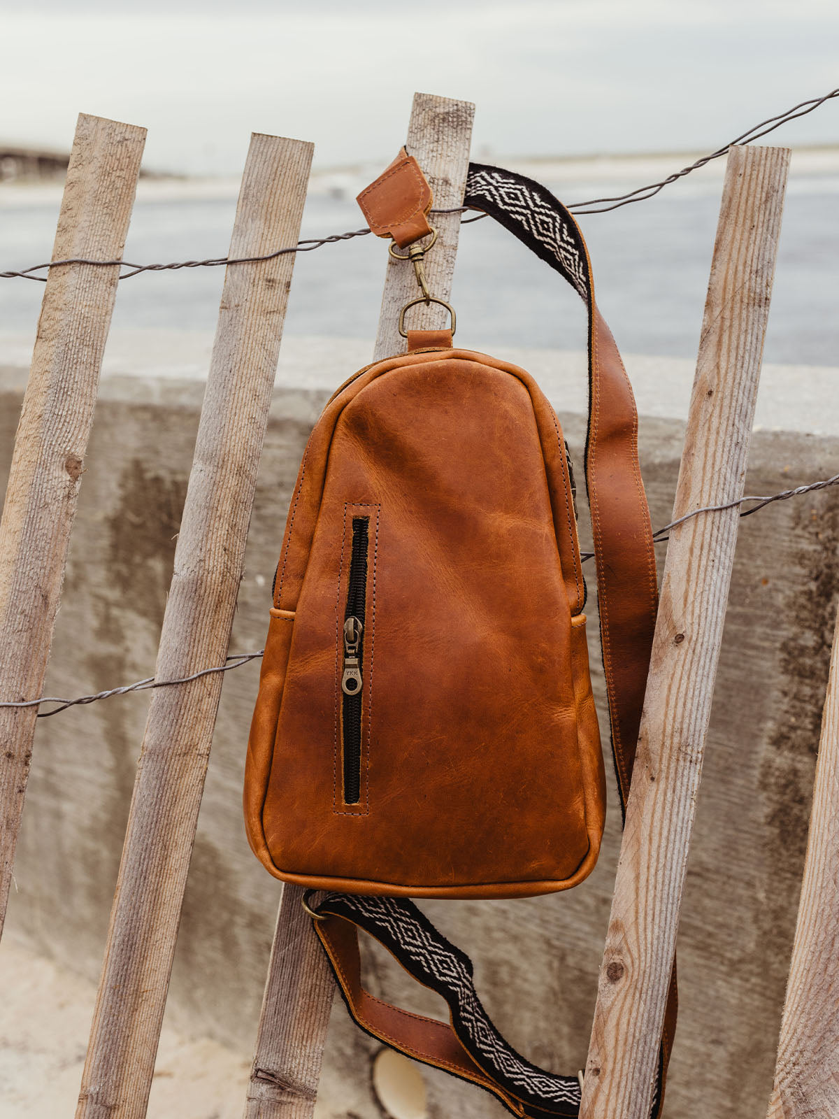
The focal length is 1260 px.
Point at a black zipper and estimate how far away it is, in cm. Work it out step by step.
Pixel: (355, 658)
Edges: (348, 803), (359, 517)
Span in pixels = sqrt((359 - 348)**2 + (803 - 517)**2) = 286 px
True span ~ 15.1 cm
Depth = focal length * true span / span in pixels = 1260 * 15.1 / 286 = 66.5 cm
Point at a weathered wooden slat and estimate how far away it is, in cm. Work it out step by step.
Pixel: (447, 187)
Edges: (403, 352), (447, 98)
Span in pixels = sqrt((447 - 403)**2 + (352 - 98)**2) = 258 px
True span ~ 15.2 cm
Depth = focal length * true span / span in pixels = 1260 * 15.2 / 258 = 74.2 cm
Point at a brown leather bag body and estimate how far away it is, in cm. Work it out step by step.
Pixel: (431, 648)
Edges: (422, 894), (440, 352)
Span in pixels = sqrt((440 - 422)**2 + (894 - 352)**2) = 542 px
True span ~ 28.7 cm
Depth = focal length * true span / span in pixels = 1260 * 28.7 / 542 = 66.7 cm
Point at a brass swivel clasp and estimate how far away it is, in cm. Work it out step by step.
Pixel: (417, 261)
Edges: (414, 243), (426, 302)
Span in pixels = sqrt((426 - 414)**2 + (302 - 243)**2) = 60 px
True span ~ 3.5 cm
Depth = focal length * true span / span in pixels = 1260 * 3.5 / 60 = 73.5 cm
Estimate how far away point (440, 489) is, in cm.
66.3
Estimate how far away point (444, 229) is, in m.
0.739
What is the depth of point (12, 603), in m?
0.756
